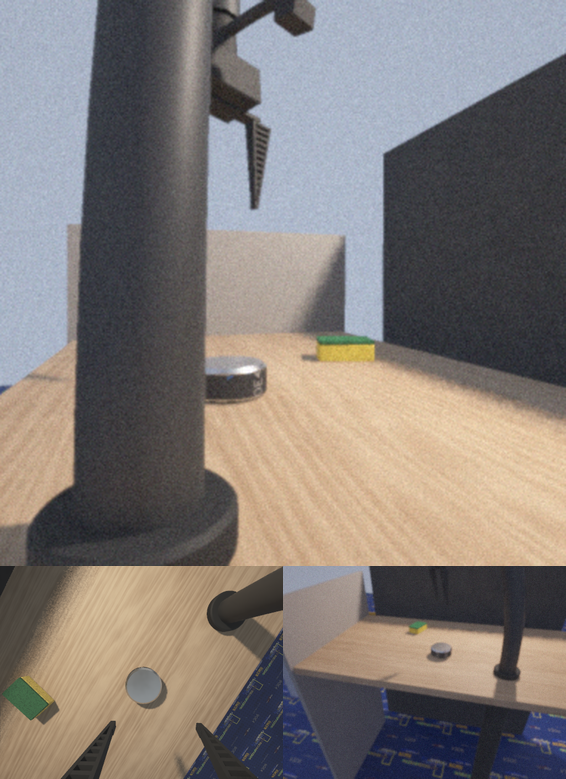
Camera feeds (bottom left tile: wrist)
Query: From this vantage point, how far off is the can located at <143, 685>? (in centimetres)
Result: 34.7
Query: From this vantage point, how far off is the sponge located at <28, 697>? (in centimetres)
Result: 34.0
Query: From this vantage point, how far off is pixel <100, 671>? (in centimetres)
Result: 37.4
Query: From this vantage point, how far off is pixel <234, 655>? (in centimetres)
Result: 38.5
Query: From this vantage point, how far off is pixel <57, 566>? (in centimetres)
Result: 34.1
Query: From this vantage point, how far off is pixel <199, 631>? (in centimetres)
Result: 37.4
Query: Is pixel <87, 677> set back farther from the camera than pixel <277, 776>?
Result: nope
